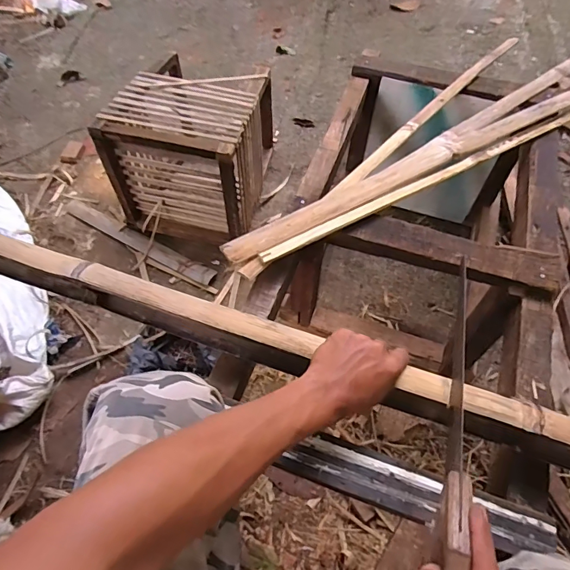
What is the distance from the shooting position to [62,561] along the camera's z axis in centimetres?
21.6

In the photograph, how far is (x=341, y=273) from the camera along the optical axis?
1029 mm

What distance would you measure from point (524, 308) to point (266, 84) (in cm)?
80.0

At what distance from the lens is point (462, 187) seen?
3.291 ft

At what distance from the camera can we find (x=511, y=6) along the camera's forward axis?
1681 mm

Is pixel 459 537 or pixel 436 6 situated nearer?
pixel 459 537

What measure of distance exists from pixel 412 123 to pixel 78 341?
82.4 centimetres

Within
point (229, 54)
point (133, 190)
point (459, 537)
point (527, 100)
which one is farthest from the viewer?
point (229, 54)

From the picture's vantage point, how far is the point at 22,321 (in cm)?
92.4

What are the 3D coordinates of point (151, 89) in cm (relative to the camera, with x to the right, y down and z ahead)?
(-30.3, -44.4, 97.5)

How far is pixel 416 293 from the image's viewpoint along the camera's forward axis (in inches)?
40.07

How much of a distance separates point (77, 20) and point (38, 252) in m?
1.608

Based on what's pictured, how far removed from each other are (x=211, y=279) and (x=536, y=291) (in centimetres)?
67.0

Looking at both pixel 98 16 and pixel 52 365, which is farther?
pixel 98 16

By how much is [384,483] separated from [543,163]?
2.011 feet

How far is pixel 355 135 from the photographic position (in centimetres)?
100.8

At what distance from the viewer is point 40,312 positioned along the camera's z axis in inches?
37.94

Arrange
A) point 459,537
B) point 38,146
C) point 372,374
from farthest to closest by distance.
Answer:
1. point 38,146
2. point 372,374
3. point 459,537

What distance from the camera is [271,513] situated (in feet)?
2.557

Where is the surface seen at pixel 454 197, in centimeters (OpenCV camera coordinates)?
(40.8, -21.1, 103.3)

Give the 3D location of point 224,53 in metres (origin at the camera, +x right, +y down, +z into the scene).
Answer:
(-0.221, -0.847, 1.568)

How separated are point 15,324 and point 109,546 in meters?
0.827
